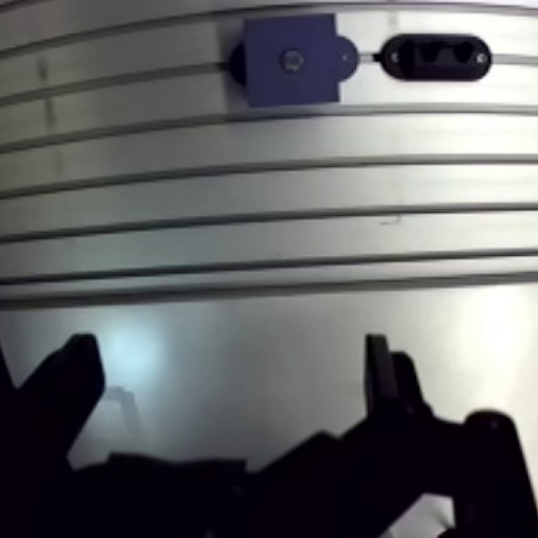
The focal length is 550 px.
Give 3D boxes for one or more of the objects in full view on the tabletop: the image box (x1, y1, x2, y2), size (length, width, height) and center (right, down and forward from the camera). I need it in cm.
blue square block: [243, 14, 359, 107]; [9.2, 7.3, 7.4]; [2.7, -17.9, 45.0] cm
black oval socket: [376, 34, 491, 82]; [10.2, 4.3, 4.2]; [14.8, -19.2, 45.2] cm

